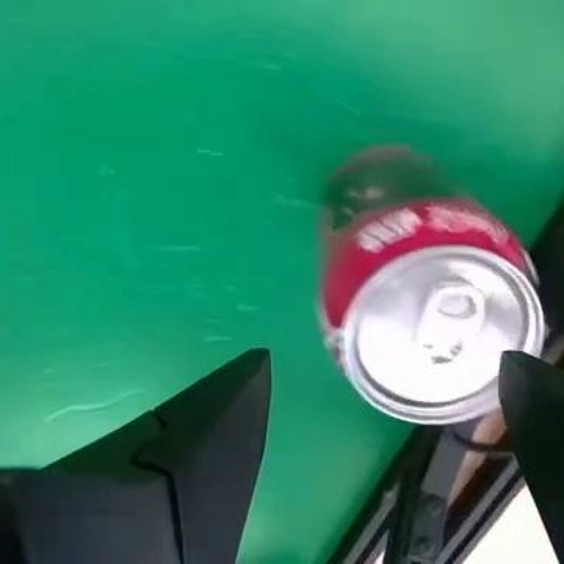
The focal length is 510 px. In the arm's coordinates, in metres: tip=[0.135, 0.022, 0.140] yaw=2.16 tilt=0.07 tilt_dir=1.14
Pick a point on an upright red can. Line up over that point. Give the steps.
Upright red can: pixel (437, 331)
Spot straight below the gripper: (382, 339)
Gap right in the image ≈ 0.013 m
Gap up in the image ≈ 0.002 m
Image right, in the arm's axes = (cos(yaw), sin(yaw)) = (cos(2.16), sin(2.16)) = (-0.556, 0.831)
Image up, in the arm's axes = (-sin(yaw), cos(yaw)) = (-0.831, -0.556)
Move = gap right × image right + gap up × image up = 0.013 × (-0.556, 0.831) + 0.002 × (-0.831, -0.556) = (-0.009, 0.010) m
Target = tip + move = (0.135, 0.022) + (-0.009, 0.010) = (0.126, 0.032) m
Distance to move = √((-0.009)² + 0.010²) = 0.013 m
Lined up already (within 0.02 m)? 0.013 < 0.02, so yes
